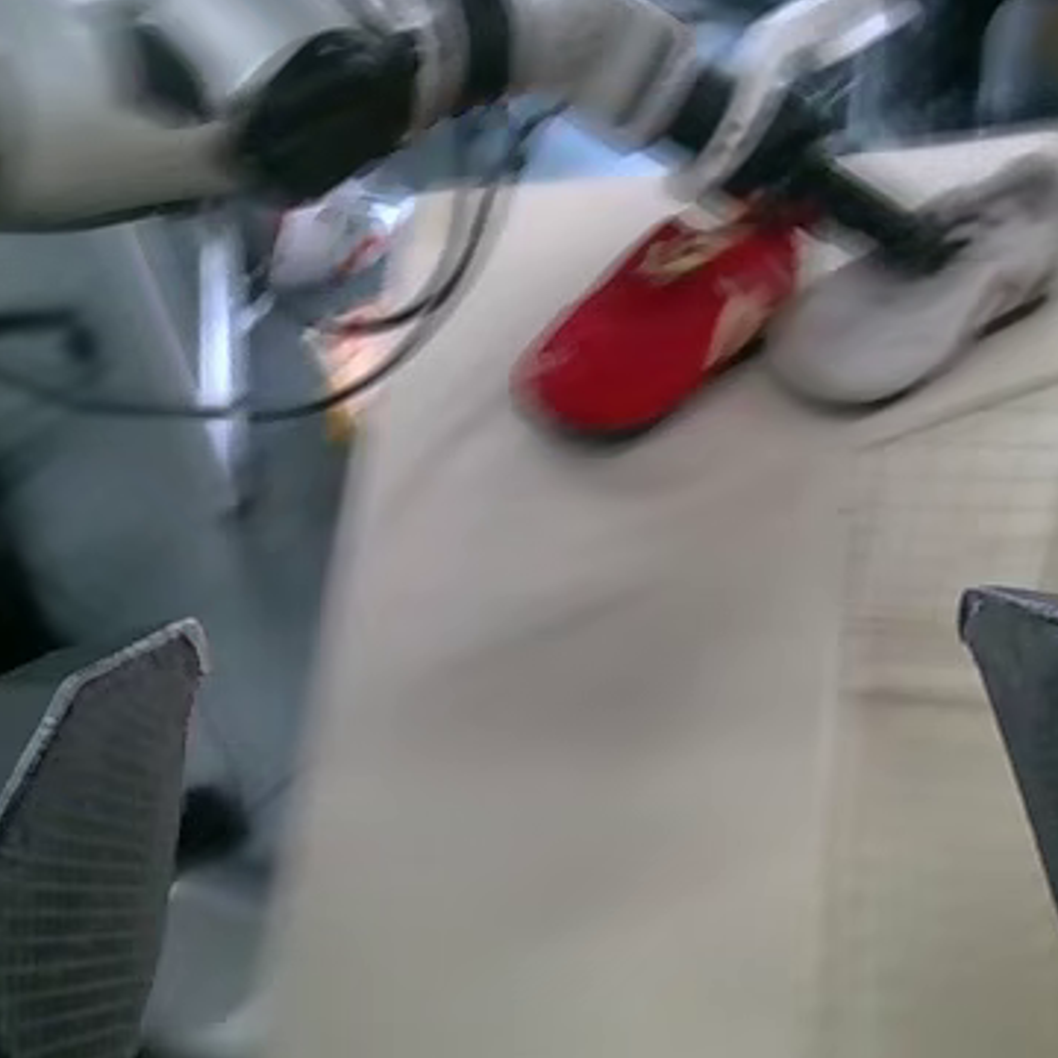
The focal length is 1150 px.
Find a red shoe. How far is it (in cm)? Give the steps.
Location: (689, 304)
Edges: (557, 426), (771, 224)
Size in the image = sqrt((771 - 557)**2 + (426 - 224)**2) = 294 px
Physical size ~ 13.4 cm
Distance = focal length * physical size / size in the image = 1150 * 13.4 / 294 = 52.4 cm
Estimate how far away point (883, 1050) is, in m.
0.33
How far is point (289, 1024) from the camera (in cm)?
36.5
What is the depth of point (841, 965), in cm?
35.2
